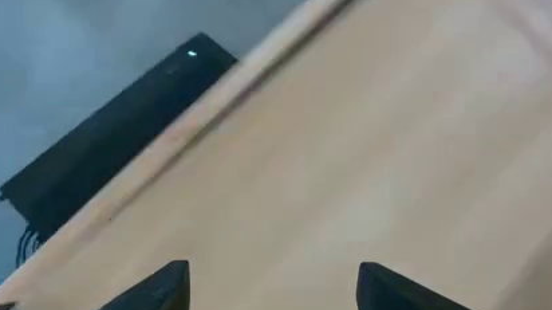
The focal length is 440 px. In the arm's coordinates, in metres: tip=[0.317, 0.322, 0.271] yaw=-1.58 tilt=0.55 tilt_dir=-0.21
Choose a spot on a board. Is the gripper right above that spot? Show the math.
Board: pixel (387, 164)
Going straight down, the gripper lands at: (232, 288)
Gap right in the picture ~ 0.094 m
Gap up in the picture ~ 0.074 m
Picture right, in the arm's axes = (cos(yaw), sin(yaw)) = (cos(-1.58), sin(-1.58)) = (-0.009, -1.000)
Picture up, in the arm's axes = (-sin(yaw), cos(yaw)) = (1.000, -0.009)
Move = gap right * picture right + gap up * picture up = 0.094 * (-0.009, -1.000) + 0.074 * (1.000, -0.009) = (0.073, -0.095) m
New position = tip + move = (0.317, 0.322) + (0.073, -0.095) = (0.390, 0.227) m
Distance to move = sqrt(0.073**2 + (-0.095)**2) = 0.120 m
Lined up (within 0.02 m)? 0.120 >= 0.02, so no
